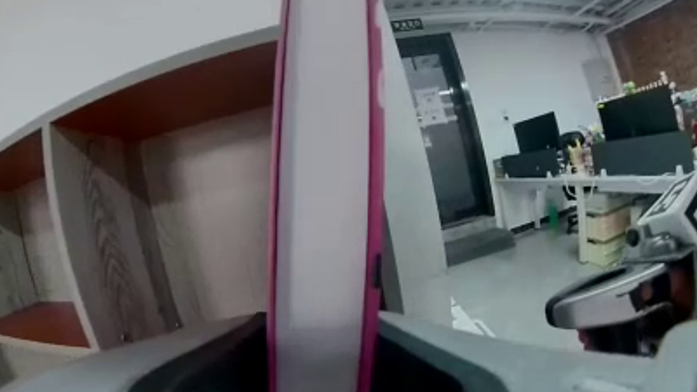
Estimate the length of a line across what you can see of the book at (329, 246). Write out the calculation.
Actual size ~ 3.5 cm
Edge pixels: (268, 245), (380, 248)
Size in the image = sqrt((380 - 268)**2 + (248 - 245)**2) = 112 px
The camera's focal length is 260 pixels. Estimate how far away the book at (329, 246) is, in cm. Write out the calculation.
Distance from the camera = focal length * actual size / size in the image = 260 * 3.5 / 112 = 8.1 cm
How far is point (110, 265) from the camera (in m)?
0.21
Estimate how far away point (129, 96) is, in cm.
18.5
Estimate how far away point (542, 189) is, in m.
2.76
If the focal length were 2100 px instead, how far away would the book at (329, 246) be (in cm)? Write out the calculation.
Distance from the camera = focal length * actual size / size in the image = 2100 * 3.5 / 112 = 65.6 cm
